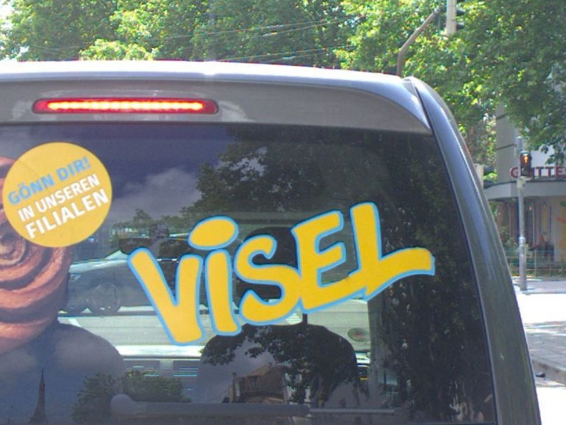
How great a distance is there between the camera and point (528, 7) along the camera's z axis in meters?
69.1

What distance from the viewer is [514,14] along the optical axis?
7134 cm

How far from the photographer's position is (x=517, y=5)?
69167 millimetres

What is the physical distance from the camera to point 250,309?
4166mm

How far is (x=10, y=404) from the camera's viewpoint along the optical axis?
161 inches

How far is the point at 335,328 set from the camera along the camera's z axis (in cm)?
425

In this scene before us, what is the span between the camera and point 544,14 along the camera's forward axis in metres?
70.1

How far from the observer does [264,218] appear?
4288 millimetres
